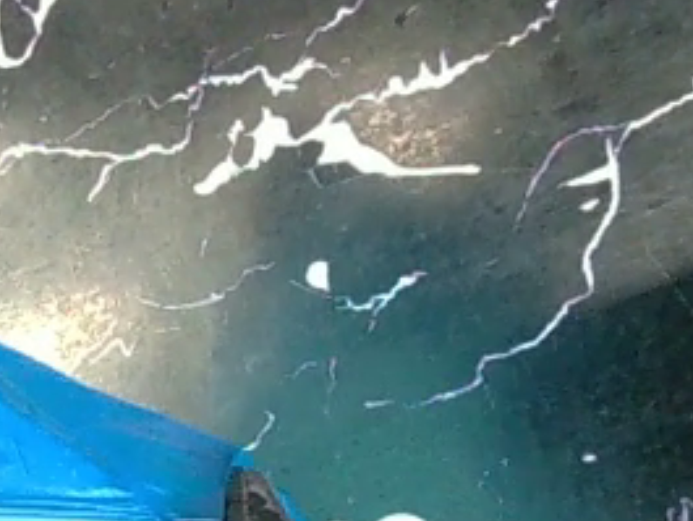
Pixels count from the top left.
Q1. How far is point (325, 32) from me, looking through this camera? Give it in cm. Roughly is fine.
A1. Depth: 21 cm.

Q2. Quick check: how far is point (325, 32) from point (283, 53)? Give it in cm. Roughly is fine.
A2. Best guess: 1 cm.

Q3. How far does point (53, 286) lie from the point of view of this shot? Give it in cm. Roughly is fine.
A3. I'd estimate 25 cm.

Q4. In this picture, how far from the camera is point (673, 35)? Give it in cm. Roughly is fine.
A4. The depth is 18 cm.

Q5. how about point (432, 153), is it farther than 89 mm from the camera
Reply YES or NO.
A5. YES

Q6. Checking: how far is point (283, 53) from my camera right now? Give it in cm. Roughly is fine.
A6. That's 21 cm.

